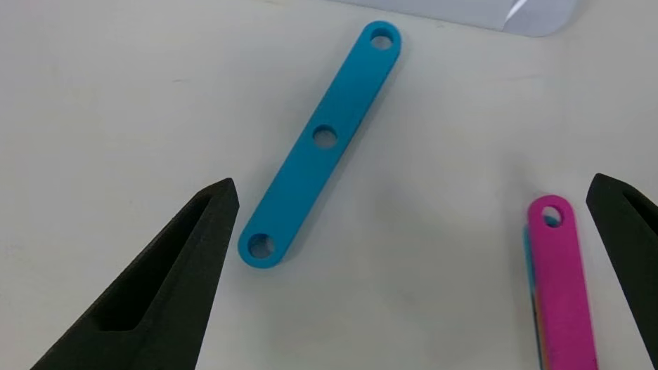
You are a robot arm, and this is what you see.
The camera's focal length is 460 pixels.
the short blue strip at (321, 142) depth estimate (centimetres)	19.7
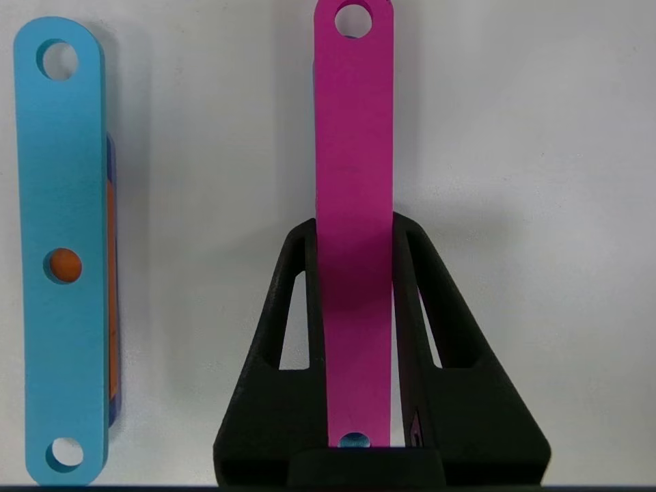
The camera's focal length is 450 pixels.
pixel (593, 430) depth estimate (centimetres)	14.7
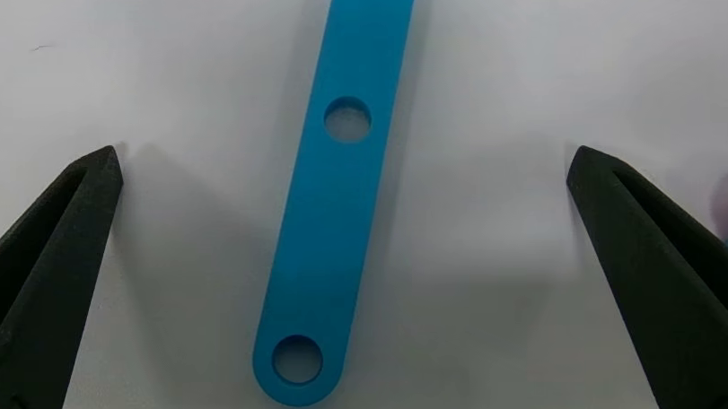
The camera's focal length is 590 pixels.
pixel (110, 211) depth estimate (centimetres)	11.8
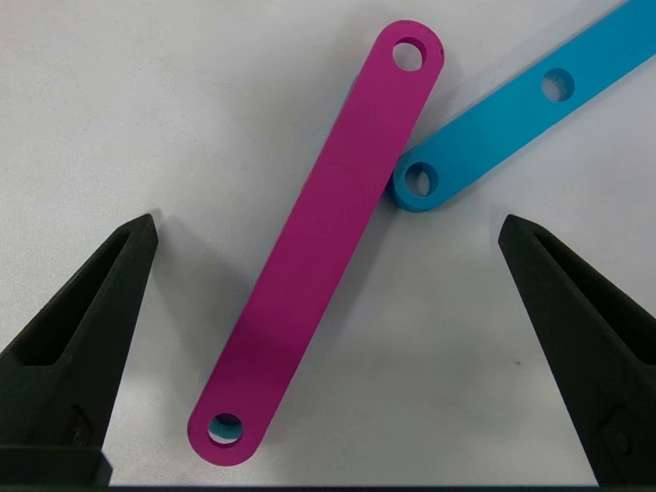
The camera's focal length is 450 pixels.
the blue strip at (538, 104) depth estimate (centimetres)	13.7
